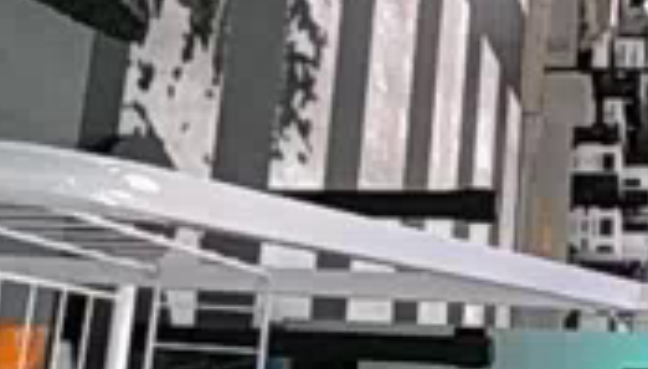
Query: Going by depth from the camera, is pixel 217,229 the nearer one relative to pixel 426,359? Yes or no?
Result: Yes.
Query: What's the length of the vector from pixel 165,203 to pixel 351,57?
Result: 10.4 feet.
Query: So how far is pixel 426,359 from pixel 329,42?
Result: 5.9 feet.
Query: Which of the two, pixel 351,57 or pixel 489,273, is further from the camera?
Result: Pixel 351,57.
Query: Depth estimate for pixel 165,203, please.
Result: 0.9 feet.
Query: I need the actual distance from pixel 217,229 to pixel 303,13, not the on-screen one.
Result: 9.1 feet.
